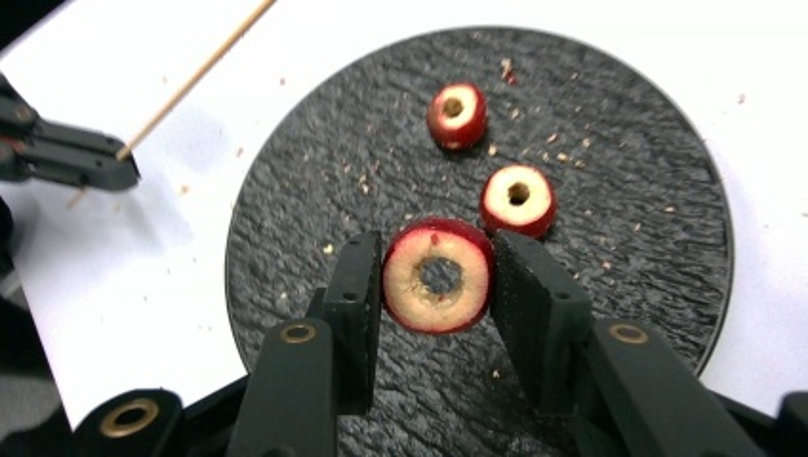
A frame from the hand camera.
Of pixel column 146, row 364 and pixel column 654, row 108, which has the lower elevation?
It's pixel column 146, row 364.
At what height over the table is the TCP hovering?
I'd estimate 77 millimeters.
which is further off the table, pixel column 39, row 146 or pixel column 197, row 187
It's pixel column 39, row 146.
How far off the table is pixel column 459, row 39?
Its height is 22 millimeters.
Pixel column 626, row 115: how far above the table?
Its height is 19 millimeters.
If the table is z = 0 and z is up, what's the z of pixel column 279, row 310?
Its height is 17 millimeters.
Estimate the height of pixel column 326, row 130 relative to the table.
Its height is 17 millimeters.
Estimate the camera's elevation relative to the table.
It's 183 millimeters up.
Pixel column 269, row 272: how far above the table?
Its height is 17 millimeters.
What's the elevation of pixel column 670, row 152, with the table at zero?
Its height is 20 millimeters.
